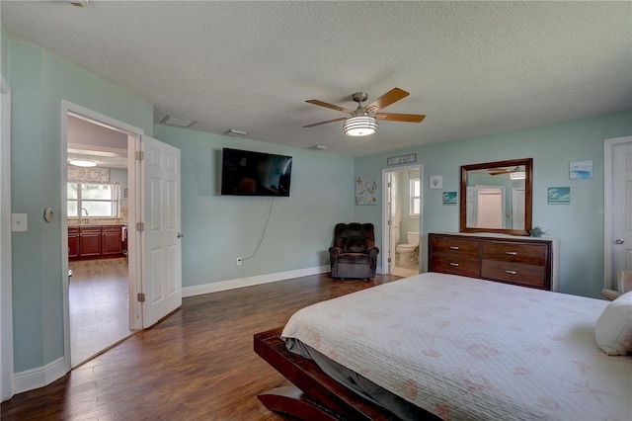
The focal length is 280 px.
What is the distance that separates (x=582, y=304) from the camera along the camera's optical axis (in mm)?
1827

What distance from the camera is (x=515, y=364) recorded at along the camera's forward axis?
1108 mm

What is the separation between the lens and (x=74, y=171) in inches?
280

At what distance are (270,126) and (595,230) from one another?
13.5 ft

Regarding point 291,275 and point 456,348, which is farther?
point 291,275

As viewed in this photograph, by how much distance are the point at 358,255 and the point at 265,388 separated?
3.26m

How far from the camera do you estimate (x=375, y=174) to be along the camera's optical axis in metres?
5.59

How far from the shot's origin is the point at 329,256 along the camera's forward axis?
5625 millimetres

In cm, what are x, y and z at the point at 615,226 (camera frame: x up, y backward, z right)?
(-18, -312, 333)

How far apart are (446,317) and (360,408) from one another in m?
0.71

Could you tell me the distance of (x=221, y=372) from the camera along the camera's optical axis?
2146 millimetres

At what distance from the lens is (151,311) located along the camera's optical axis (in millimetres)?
2957

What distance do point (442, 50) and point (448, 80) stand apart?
1.67 ft

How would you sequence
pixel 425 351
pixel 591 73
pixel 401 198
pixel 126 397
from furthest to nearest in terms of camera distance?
pixel 401 198 > pixel 591 73 > pixel 126 397 > pixel 425 351

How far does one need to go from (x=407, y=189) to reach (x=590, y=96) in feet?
14.0

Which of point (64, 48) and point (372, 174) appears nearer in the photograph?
point (64, 48)

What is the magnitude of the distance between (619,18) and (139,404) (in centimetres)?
370

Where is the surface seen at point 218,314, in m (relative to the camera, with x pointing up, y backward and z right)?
(-1.22, -3.29, -1.14)

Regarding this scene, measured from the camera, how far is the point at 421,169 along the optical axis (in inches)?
192

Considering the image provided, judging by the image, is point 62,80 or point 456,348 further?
point 62,80

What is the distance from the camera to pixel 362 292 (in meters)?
2.14

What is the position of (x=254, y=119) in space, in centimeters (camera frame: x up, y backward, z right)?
(113, -347, -76)

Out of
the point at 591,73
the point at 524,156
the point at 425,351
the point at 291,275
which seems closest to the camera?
the point at 425,351
